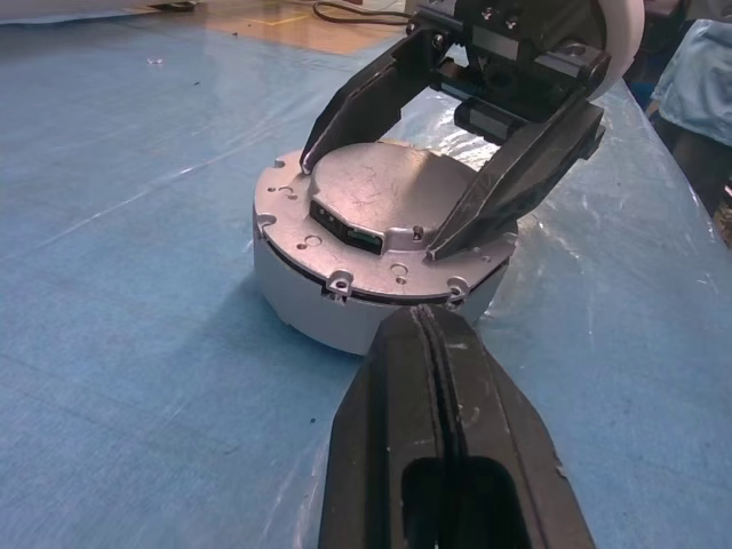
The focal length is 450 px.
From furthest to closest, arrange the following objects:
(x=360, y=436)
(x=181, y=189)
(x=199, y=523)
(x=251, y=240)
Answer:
1. (x=181, y=189)
2. (x=251, y=240)
3. (x=199, y=523)
4. (x=360, y=436)

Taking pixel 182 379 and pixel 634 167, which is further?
pixel 634 167

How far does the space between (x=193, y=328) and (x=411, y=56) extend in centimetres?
13.1

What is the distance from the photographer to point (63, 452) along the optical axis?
118 mm

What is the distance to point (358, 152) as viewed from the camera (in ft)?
0.546

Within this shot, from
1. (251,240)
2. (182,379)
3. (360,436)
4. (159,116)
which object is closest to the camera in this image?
(360,436)

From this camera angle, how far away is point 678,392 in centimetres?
16.0

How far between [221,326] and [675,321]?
0.189 meters

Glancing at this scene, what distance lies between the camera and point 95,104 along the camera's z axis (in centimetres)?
32.5

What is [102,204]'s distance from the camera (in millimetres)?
217

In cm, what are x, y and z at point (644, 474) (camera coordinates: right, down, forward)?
(8.1, 5.7, 13.1)

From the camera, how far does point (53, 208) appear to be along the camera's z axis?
0.689ft

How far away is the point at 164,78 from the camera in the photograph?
394 mm

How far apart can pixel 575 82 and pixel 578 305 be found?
0.309 feet

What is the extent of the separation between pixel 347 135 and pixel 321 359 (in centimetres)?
8.4

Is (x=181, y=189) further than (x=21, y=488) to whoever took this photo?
Yes

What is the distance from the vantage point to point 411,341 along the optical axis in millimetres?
78

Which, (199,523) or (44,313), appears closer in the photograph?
(199,523)

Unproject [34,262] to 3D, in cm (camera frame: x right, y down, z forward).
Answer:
(-13.6, -0.7, 17.8)

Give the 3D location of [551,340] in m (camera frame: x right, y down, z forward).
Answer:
(0.071, 0.024, 0.175)

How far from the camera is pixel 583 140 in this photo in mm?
147

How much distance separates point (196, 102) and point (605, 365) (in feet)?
1.111
